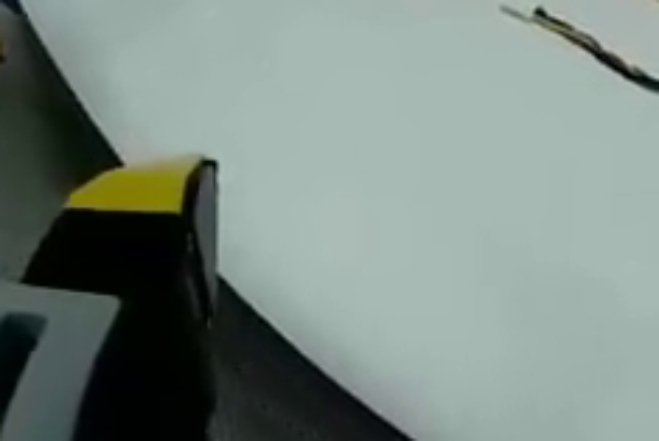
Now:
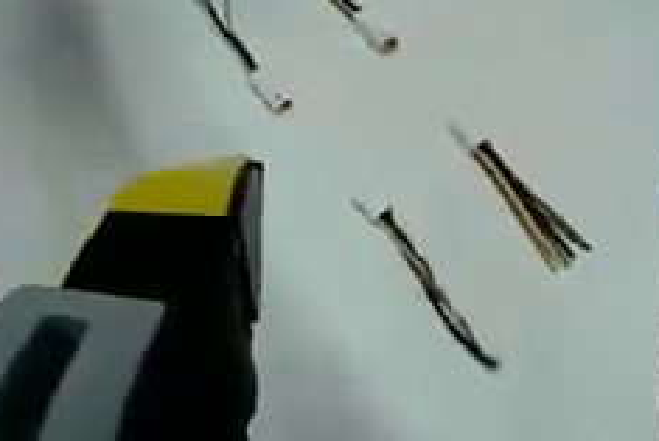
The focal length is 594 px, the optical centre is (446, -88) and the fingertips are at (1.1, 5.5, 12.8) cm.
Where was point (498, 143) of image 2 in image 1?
out of view
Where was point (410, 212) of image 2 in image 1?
[557, 4]
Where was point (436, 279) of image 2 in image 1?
[602, 46]
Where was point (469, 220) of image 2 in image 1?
out of view
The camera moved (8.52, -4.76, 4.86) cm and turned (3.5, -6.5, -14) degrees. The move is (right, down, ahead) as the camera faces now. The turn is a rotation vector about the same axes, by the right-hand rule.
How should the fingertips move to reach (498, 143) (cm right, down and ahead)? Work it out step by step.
Match in image 1: out of view, so can't triangulate
Depth ≈ 25.6 cm
Right of the camera ≈ 2.4 cm
Down from the camera ≈ 10.5 cm
From the fingertips = (right, down, depth) - fingertips = (2.4, 10.5, 25.6) - (1.1, 5.5, 12.8) = (1.3, 5.0, 12.8) cm
Between the fingers? no
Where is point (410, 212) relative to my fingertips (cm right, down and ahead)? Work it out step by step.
Match in image 1: (557, 4)
Lens distortion: significant, but it mostly cancels in the depth
Without the rotation = (557, 4) rotated by (-3.5, 6.5, 14) degrees = (598, 78)
Shift in x = 598 - 410 = 188 px
Pixels from centre = 598 - 446 = 152 px
Depth = (focal length * move right - pixels from centre * move ahead) / shift = (594 * 8.52 - 152 * 4.86) / 188 = (5060.88 - 738.72) / 188 = 4322.16 / 188 = 23.0 cm
Right of the camera ≈ -1.5 cm
Down from the camera ≈ 12.7 cm
From the fingertips = (right, down, depth) - fingertips = (-1.5, 12.7, 23.0) - (1.1, 5.5, 12.8) = (-2.6, 7.2, 10.2) cm
Between the fingers? no
